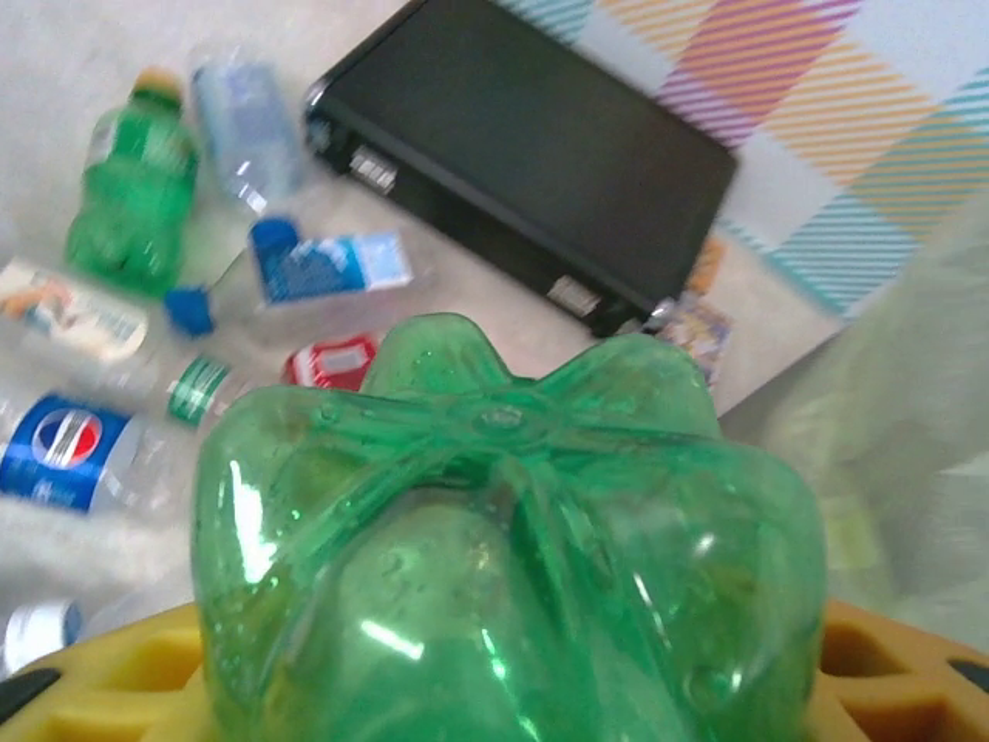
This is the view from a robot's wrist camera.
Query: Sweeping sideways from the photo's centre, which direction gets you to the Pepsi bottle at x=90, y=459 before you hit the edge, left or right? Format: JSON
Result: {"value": "left"}
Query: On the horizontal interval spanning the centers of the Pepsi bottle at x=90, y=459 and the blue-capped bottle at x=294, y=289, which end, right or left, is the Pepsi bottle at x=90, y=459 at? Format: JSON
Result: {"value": "left"}
